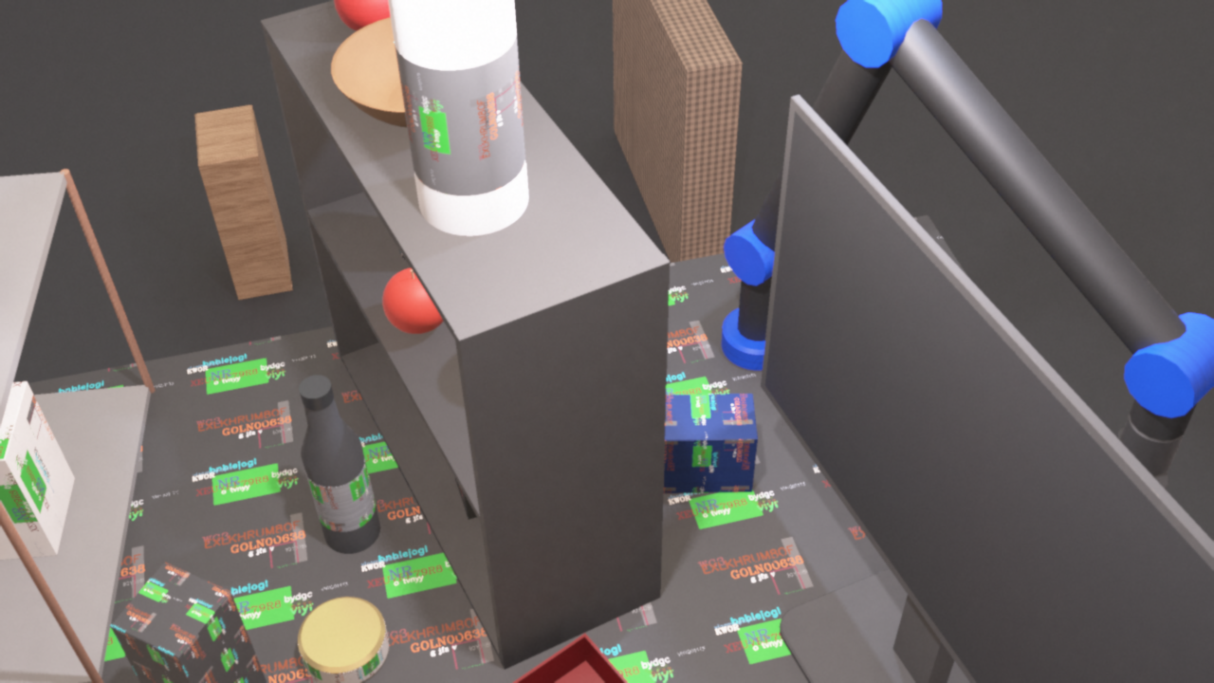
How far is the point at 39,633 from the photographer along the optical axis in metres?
1.319

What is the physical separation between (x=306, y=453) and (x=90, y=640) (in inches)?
11.37

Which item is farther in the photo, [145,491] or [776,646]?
[145,491]

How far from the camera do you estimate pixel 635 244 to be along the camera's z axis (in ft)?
3.371

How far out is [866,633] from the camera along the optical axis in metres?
1.306

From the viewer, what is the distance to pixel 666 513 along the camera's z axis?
1.422m

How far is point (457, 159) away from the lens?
983 mm

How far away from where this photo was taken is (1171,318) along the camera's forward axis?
1.104 m

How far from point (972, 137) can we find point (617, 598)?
55.4cm

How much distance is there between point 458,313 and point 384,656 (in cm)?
47.1

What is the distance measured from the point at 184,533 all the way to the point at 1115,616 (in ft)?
3.113

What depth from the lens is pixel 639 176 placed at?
2999 millimetres

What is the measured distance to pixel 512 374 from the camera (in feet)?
3.315

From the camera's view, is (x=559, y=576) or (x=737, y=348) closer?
(x=559, y=576)

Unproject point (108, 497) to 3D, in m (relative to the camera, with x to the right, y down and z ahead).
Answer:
(-0.541, 0.169, 1.435)

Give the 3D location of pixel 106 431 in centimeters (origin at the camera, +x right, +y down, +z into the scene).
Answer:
(-56.8, 10.2, 150.0)
